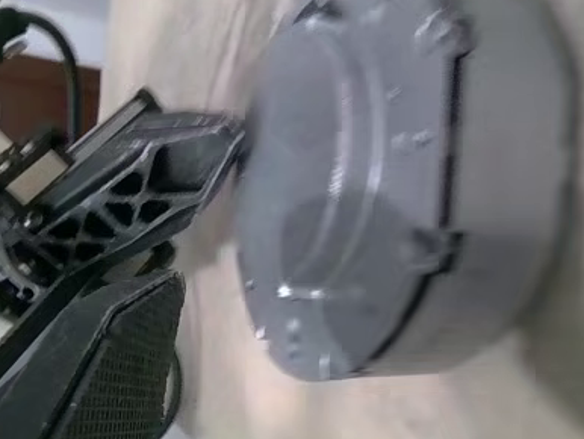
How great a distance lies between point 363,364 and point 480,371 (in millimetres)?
31

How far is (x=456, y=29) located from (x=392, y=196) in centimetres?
2.7

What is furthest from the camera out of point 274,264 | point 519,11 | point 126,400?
point 274,264

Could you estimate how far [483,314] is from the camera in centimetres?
10.2

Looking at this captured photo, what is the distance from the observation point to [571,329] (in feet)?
0.324

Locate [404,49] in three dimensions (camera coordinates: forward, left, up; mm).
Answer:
(97, -19, 28)

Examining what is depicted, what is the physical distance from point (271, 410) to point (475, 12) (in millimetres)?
146

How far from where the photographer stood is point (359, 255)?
0.104m

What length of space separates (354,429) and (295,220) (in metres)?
0.065

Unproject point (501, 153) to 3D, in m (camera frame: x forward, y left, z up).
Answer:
(0.092, -0.033, 0.010)

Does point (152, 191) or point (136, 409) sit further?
point (152, 191)

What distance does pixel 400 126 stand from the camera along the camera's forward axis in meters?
0.096

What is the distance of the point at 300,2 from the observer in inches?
5.26

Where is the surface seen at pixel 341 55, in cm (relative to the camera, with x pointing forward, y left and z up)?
(11.2, -0.9, 3.1)

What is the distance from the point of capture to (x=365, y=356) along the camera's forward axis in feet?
0.329

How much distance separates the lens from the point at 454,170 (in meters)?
0.088

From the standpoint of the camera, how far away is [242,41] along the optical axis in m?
0.247

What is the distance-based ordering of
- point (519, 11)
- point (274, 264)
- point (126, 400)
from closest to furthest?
1. point (126, 400)
2. point (519, 11)
3. point (274, 264)

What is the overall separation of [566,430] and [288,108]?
0.274 ft

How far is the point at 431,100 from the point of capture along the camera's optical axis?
0.090 m

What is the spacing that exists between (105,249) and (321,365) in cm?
8.4

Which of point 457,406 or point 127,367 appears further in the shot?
point 457,406

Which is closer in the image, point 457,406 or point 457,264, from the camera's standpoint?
point 457,264
